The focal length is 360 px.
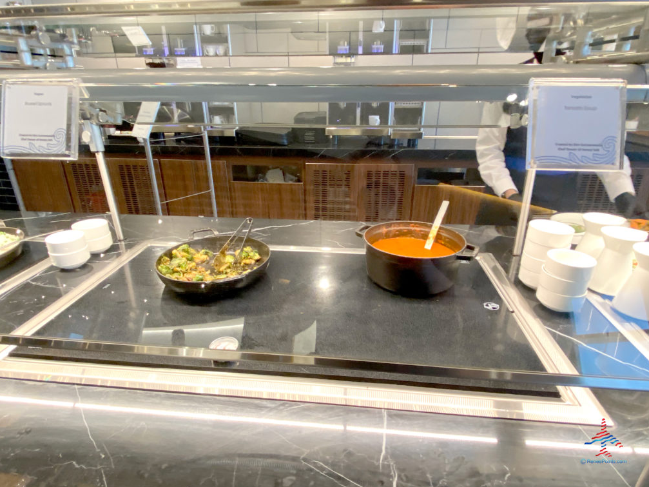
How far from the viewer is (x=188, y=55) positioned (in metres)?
1.10

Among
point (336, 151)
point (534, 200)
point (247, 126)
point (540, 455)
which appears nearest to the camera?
point (540, 455)

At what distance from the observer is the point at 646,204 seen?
2.49 m

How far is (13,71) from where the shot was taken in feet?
2.54

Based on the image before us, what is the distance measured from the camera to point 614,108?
1.90ft

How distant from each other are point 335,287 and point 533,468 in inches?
19.0

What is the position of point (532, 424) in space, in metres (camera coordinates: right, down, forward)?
(0.37, 0.32, 0.65)

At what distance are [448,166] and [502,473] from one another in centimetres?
254

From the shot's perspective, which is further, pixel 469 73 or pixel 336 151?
pixel 336 151

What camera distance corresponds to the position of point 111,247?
105 centimetres

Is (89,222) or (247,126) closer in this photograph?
(247,126)

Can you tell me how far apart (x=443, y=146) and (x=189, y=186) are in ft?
8.04

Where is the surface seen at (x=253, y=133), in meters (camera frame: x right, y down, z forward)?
(-0.62, -0.96, 3.20)

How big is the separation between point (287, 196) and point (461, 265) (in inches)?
91.4

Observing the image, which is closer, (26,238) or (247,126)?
(247,126)

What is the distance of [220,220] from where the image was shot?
53.2 inches

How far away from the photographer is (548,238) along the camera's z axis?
772 millimetres

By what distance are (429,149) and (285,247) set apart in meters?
2.46

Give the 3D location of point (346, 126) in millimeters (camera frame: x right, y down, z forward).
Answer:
(47, -253, 787)

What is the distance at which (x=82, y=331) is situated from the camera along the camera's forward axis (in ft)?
2.20

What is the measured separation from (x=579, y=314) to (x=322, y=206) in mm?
2521

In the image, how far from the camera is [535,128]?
1.93 feet

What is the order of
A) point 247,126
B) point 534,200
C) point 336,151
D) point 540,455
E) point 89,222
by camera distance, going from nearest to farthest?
1. point 540,455
2. point 247,126
3. point 89,222
4. point 534,200
5. point 336,151
